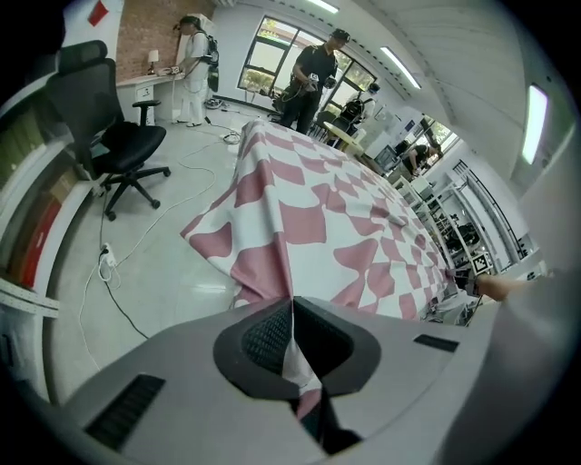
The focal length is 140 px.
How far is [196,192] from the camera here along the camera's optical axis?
3.933 ft

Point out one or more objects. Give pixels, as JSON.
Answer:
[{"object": "tablecloth", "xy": [309, 210]}]

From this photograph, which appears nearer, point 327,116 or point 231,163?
point 231,163

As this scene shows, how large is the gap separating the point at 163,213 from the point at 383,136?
6980mm

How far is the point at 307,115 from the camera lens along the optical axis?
69.36 inches

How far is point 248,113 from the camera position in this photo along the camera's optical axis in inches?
116.52

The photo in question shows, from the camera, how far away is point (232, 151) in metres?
1.77

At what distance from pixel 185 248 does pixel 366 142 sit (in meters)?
6.38

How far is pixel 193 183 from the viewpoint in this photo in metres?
1.23

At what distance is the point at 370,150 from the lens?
479.9 centimetres

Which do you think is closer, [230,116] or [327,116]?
[230,116]

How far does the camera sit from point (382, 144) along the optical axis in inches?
182.23

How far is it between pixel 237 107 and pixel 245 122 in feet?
4.12

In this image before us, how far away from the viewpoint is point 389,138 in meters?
4.44

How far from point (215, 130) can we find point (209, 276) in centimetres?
246.8

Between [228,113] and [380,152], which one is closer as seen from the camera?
[228,113]

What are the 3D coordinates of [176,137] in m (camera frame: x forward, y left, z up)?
(1.463, 1.734, 1.416)

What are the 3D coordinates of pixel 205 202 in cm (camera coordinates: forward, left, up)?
(119.1, 83.5, 28.7)
